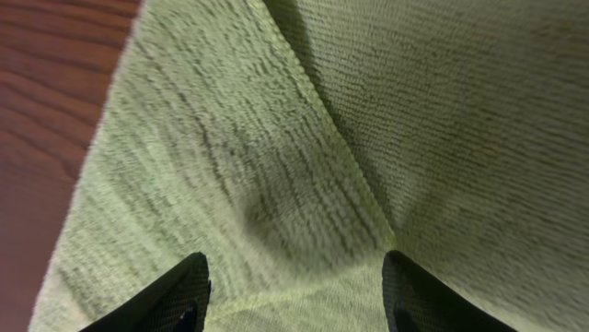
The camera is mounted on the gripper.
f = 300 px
Input: Would the gripper still be short of the cloth at (332, 132) after advancing 0.01 metres in the direction it points? Reply YES or NO.
Output: YES
Input: Where do I need to move, side to side and up and down, to be pointing at the cloth at (332, 132) in metres?
Output: 0.014 metres to the right / 0.038 metres up
